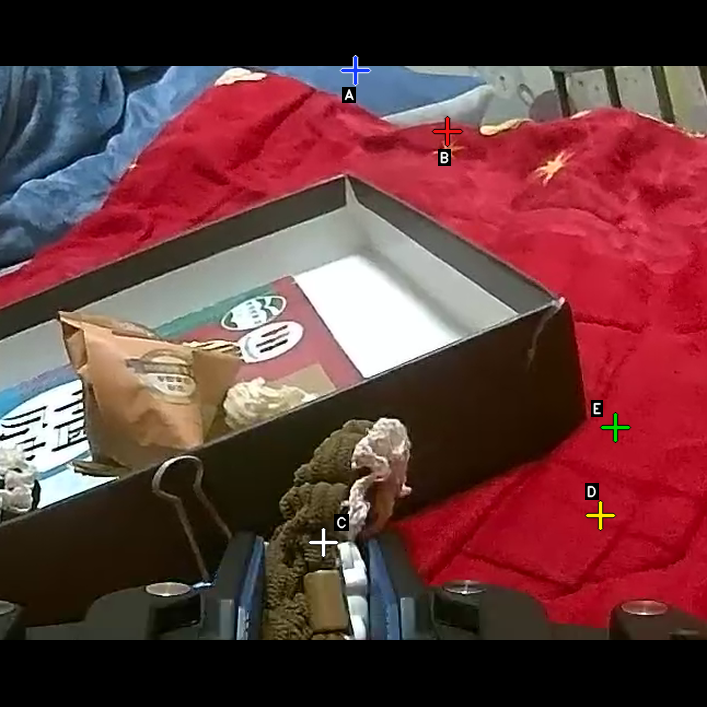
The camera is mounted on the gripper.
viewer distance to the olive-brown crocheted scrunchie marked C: 0.138 m
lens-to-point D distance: 0.191 m
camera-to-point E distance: 0.217 m
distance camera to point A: 0.749 m
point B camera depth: 0.552 m
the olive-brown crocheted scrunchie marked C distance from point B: 0.459 m
